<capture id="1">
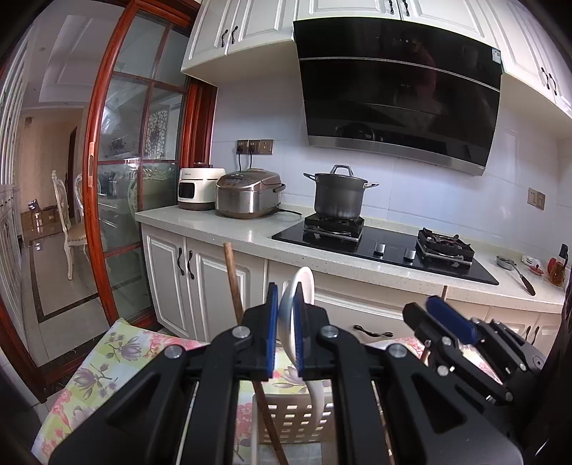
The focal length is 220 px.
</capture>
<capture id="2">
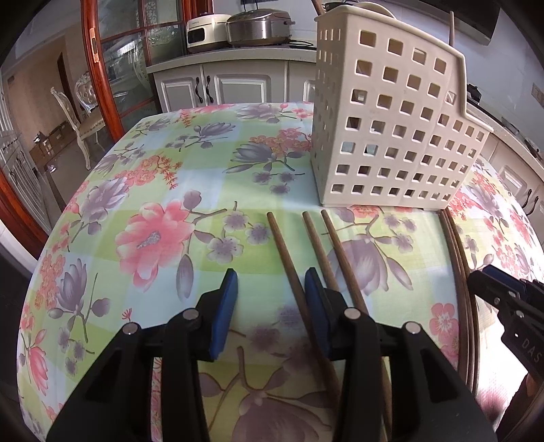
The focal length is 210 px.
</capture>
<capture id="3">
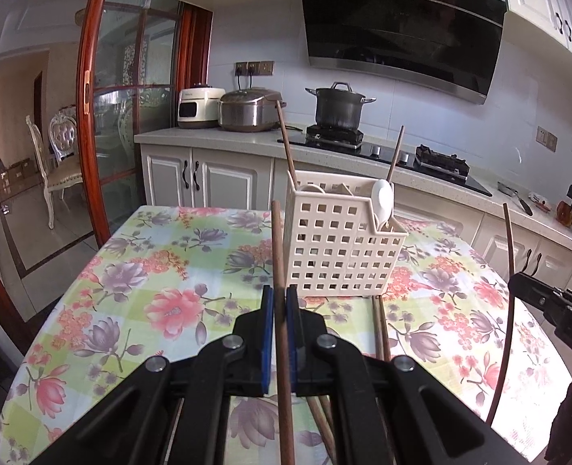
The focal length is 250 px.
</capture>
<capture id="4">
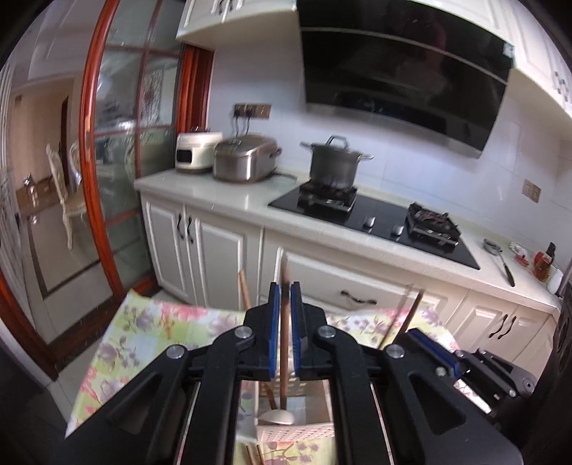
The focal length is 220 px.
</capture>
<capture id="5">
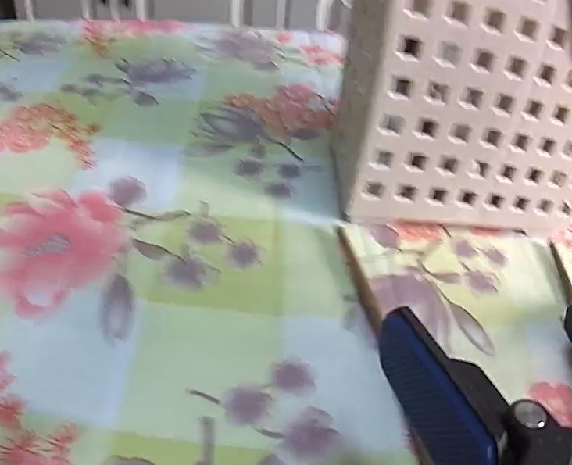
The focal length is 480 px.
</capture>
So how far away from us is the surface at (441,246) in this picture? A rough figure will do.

9 inches.

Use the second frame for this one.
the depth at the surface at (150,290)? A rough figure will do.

5 inches.

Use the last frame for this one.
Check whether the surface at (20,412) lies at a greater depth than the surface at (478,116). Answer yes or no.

No.

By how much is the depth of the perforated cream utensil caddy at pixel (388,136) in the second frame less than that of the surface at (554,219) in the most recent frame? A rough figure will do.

5 inches.

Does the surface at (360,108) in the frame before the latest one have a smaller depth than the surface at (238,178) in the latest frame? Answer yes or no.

No.

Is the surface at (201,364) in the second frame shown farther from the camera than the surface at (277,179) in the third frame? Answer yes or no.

No.

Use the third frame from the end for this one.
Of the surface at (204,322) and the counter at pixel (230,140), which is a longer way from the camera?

The counter at pixel (230,140).

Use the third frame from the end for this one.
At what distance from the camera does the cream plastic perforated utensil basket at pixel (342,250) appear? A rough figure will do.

11 inches.

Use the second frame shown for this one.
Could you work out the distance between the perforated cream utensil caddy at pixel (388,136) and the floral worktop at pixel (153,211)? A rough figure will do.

8 inches.

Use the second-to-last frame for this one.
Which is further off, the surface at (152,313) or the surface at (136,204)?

The surface at (136,204).

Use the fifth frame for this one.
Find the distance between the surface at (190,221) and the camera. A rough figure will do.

9 inches.

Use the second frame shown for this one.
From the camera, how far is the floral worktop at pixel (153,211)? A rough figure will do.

7 inches.

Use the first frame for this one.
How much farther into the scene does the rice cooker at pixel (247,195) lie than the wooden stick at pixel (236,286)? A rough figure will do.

31 inches.

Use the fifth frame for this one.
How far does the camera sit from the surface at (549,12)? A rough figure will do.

6 inches.

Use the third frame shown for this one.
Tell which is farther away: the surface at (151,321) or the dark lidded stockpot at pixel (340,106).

The dark lidded stockpot at pixel (340,106).

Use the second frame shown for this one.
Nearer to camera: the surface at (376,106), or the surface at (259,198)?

The surface at (376,106).

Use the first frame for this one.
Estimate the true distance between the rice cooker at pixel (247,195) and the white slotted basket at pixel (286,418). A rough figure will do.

34 inches.

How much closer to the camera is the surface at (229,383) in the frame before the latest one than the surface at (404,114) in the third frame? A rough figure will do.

40 inches.

